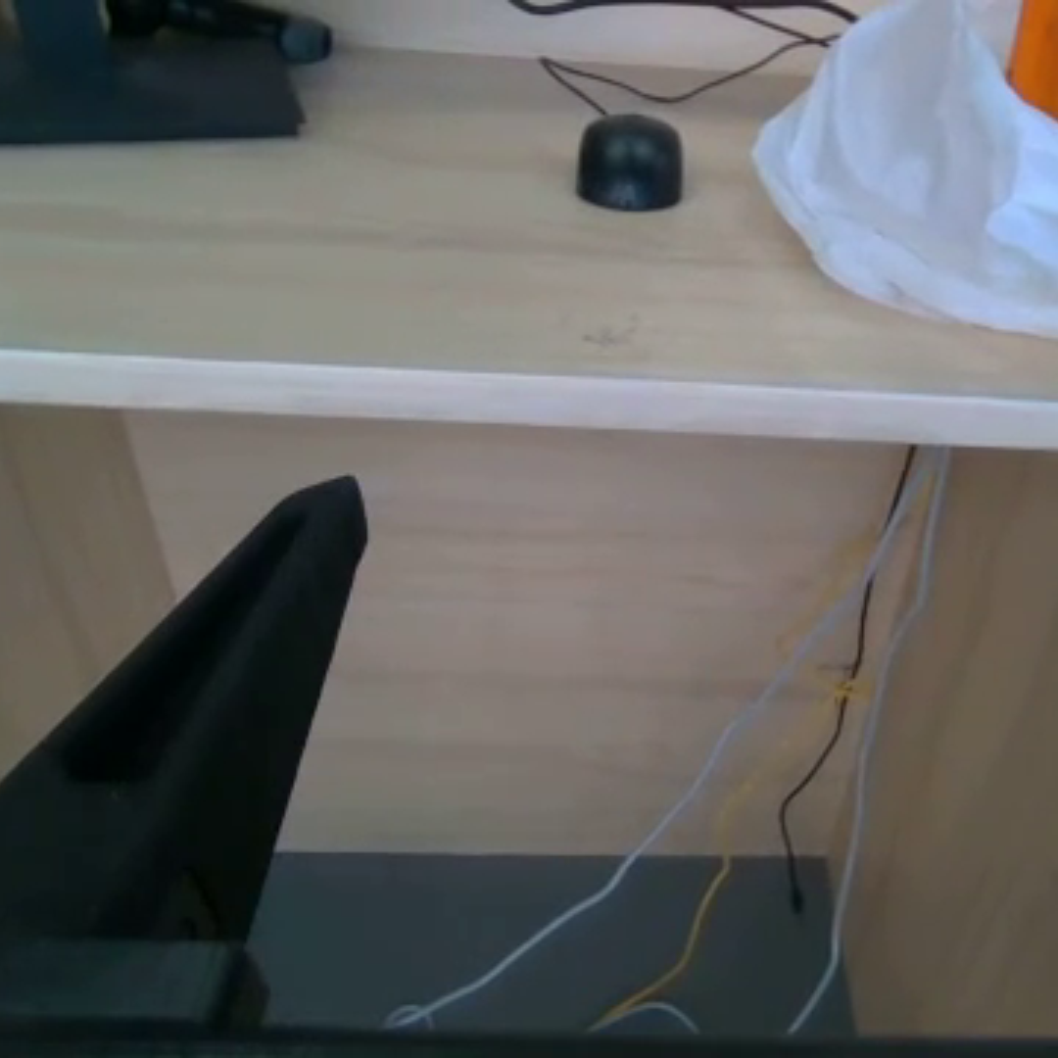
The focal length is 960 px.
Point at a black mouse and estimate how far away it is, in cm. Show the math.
Position in the image: (627, 145)
Endpoints: (580, 163), (680, 163)
Apparent size = 680 - 580 = 100 px
Actual size ≈ 4.7 cm
Depth = focal length * actual size / apparent size = 960 * 4.7 / 100 = 45.1 cm
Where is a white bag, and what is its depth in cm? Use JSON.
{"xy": [959, 210], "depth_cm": 33.1}
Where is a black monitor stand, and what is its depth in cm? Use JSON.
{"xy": [60, 86], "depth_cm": 50.0}
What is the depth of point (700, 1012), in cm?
110.8
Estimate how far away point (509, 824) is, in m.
1.220
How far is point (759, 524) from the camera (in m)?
0.931
